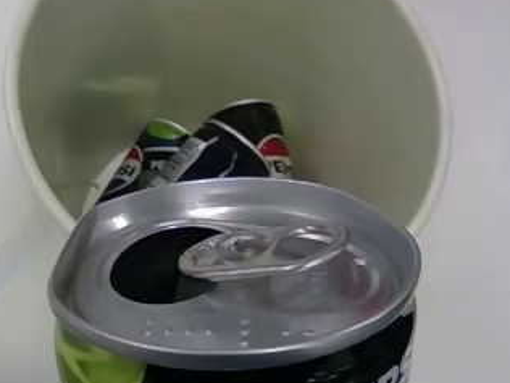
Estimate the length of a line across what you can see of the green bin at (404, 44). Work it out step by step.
Physical size ~ 19.6 cm
Edge pixels: (10, 68), (434, 70)
Size in the image = sqrt((434 - 10)**2 + (70 - 68)**2) = 424 px
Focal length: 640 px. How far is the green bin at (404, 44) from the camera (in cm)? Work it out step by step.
Depth = focal length * physical size / size in the image = 640 * 19.6 / 424 = 29.6 cm
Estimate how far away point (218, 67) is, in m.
0.415
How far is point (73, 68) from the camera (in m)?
0.338
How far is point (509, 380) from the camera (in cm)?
52.1
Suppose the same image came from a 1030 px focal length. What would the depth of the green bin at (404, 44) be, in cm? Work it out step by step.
Depth = focal length * physical size / size in the image = 1030 * 19.6 / 424 = 47.6 cm
